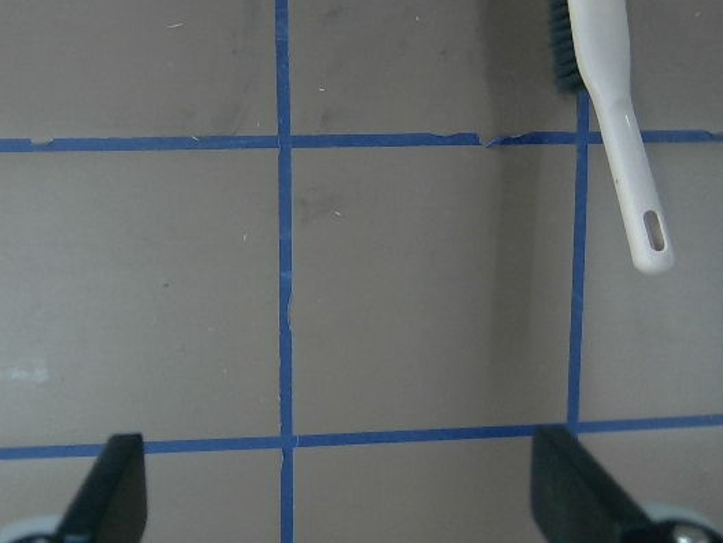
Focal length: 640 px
Relative to my gripper, is the handle seen at (648,237) on the left or the right? The answer is right.
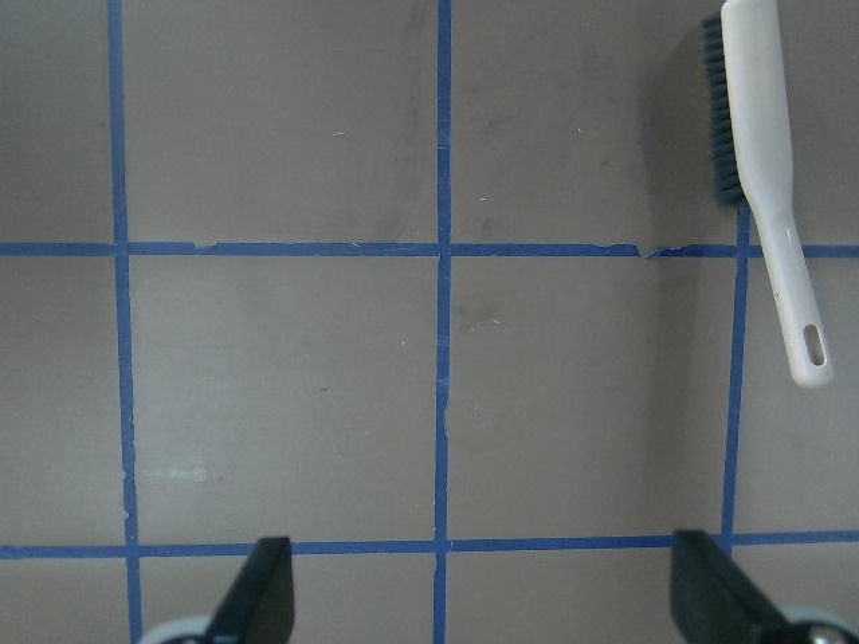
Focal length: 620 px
Relative to my gripper, is the handle seen at (807,345) on the left or the right? The answer is right.
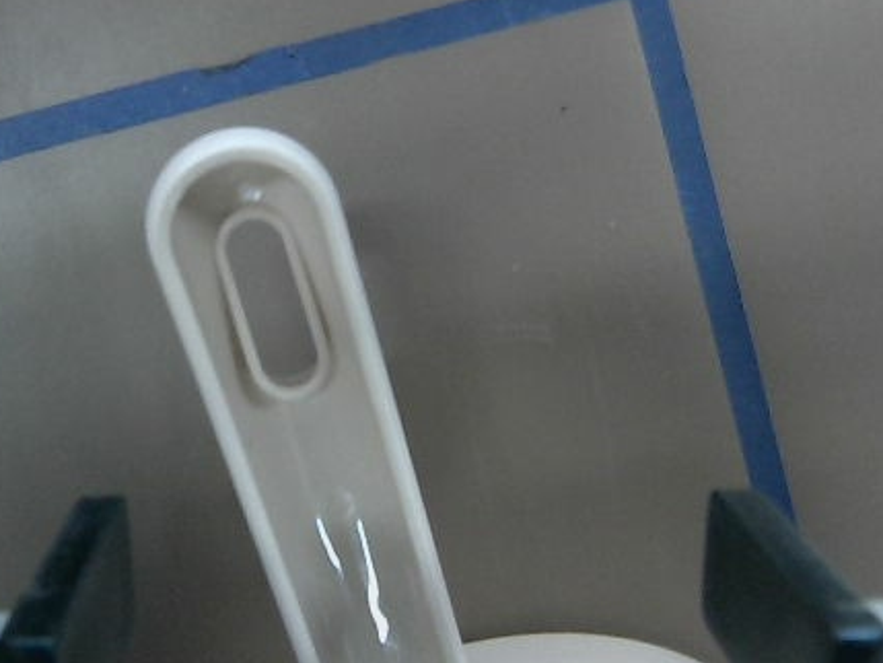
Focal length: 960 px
Relative to my gripper, is the handle seen at (297,394) on the left or the right? The answer is left.
